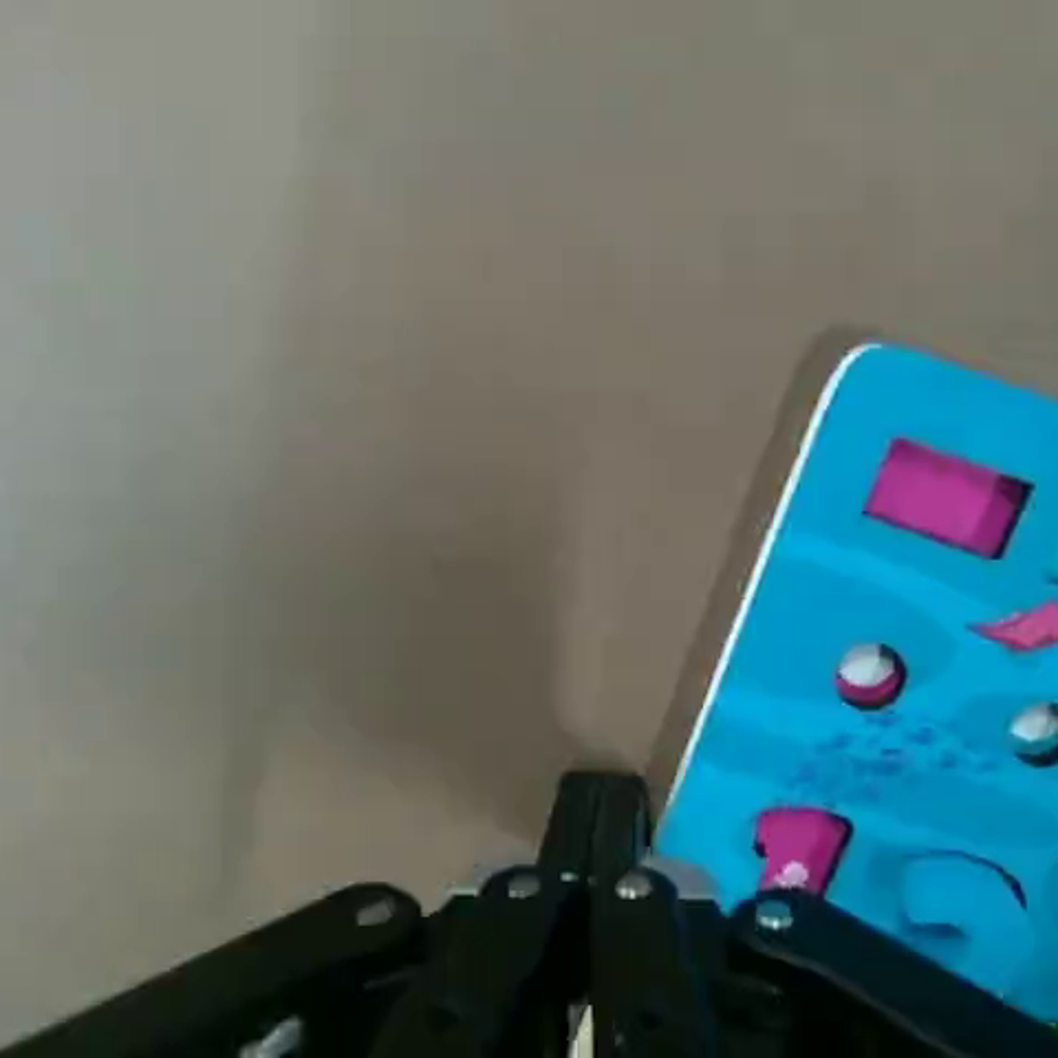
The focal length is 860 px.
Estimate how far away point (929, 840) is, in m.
0.160
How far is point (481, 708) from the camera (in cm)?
16.0
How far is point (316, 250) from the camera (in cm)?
14.2
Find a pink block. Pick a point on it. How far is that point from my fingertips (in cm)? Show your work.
Where the fingertips would meet: pixel (608, 818), depth ≈ 15.6 cm
Pink block: pixel (955, 501), depth ≈ 14.7 cm
Forward = object depth − fingertip depth = 14.7 − 15.6 = -0.9 cm
Right of the fingertips ≈ 6.0 cm
Down from the fingertips ≈ -5.7 cm
Distance = √(forward² + right² + down²) = √((-0.9)² + 6.0² + (-5.7)²) = 8.3 cm
